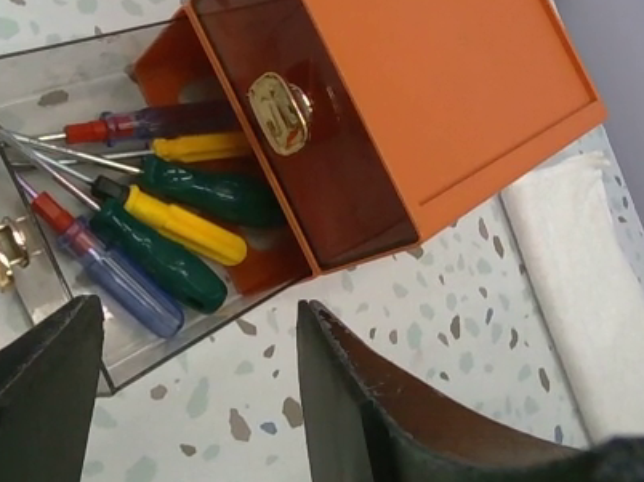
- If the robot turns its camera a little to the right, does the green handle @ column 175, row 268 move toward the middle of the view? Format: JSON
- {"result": "no"}
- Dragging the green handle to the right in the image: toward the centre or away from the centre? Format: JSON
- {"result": "toward the centre"}
